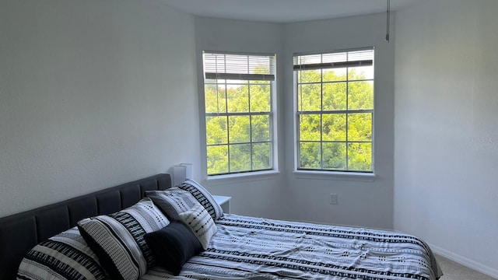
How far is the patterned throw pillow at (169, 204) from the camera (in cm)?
265.0
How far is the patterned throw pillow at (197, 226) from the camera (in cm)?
244.1
